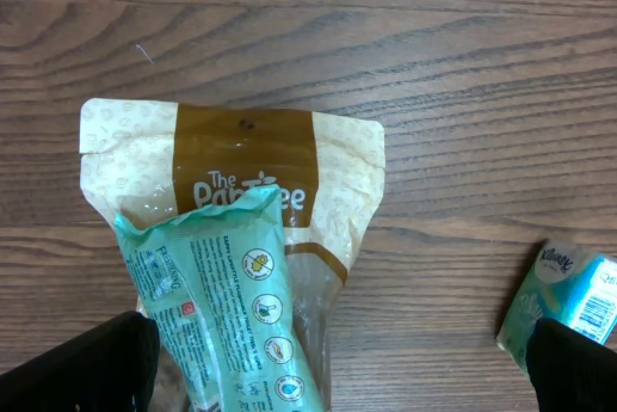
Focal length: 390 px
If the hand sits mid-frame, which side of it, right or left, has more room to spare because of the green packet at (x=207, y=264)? right
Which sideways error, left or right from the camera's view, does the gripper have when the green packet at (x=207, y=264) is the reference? right
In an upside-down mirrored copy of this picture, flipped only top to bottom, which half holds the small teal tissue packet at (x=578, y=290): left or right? right
